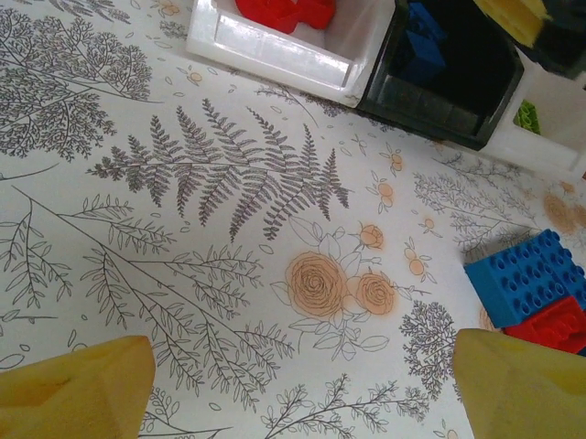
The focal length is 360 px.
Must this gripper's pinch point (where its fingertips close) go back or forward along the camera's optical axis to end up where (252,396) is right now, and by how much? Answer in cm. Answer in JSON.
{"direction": "forward", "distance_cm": 7.6}

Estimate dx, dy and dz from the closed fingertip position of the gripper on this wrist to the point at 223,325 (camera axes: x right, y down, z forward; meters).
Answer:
(-0.038, 0.019, 0.086)

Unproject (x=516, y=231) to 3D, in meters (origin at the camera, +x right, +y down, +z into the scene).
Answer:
(0.195, 0.010, 0.312)

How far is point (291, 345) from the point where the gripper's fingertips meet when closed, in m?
0.10

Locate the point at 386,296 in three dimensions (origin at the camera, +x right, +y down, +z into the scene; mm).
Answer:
(58, 49, 226)

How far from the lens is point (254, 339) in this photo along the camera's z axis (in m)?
0.18

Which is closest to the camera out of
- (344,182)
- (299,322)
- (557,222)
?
(299,322)

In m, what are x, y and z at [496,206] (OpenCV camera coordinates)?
(0.179, -0.012, 0.317)

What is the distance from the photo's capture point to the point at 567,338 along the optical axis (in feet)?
0.81

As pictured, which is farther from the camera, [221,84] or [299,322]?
[221,84]

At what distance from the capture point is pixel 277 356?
0.601 feet

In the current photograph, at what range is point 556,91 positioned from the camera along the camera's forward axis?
354 mm

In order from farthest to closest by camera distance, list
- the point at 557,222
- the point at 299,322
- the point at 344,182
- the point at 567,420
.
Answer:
the point at 557,222
the point at 344,182
the point at 299,322
the point at 567,420

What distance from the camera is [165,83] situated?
0.23 m

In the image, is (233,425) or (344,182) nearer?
(233,425)

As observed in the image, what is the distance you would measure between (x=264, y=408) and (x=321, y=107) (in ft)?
0.70

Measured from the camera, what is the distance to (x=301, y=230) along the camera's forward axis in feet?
0.73

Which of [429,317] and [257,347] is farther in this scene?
[429,317]

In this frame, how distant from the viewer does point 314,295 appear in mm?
207

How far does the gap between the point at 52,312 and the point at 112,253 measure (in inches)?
1.36

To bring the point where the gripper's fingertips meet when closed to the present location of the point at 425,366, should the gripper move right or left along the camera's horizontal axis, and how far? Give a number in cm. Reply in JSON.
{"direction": "right", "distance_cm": 7.7}

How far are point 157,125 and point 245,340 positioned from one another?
136 millimetres

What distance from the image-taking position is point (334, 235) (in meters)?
0.23

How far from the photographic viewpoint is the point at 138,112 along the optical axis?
0.697 ft

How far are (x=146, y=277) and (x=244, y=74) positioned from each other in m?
0.17

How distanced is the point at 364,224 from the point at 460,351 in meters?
0.16
